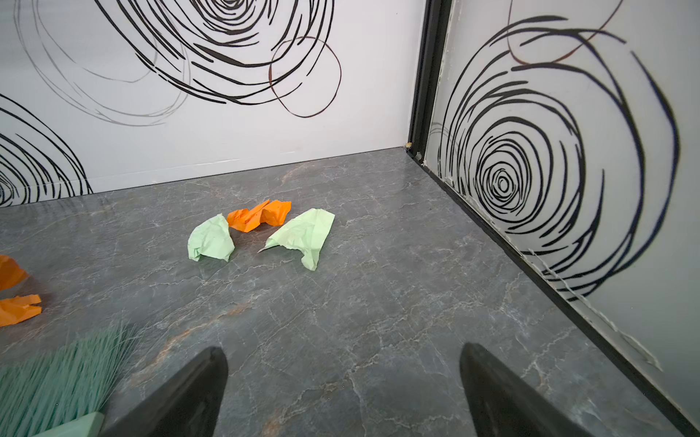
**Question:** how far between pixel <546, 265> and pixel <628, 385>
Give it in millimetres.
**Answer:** around 141 millimetres

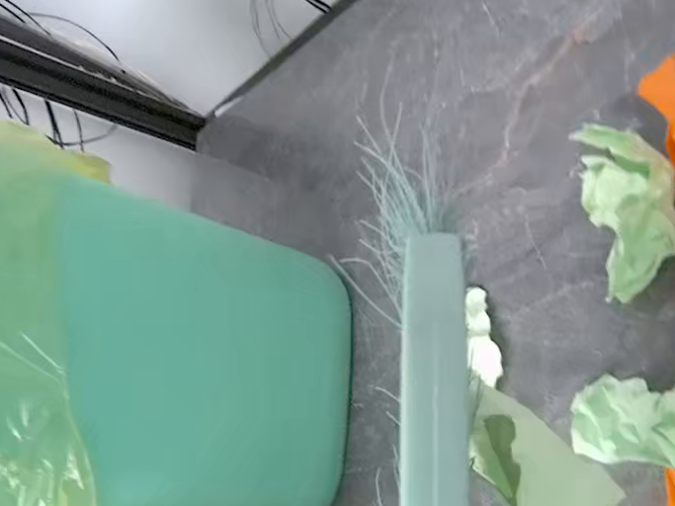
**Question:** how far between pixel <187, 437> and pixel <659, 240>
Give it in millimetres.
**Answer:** around 257 millimetres

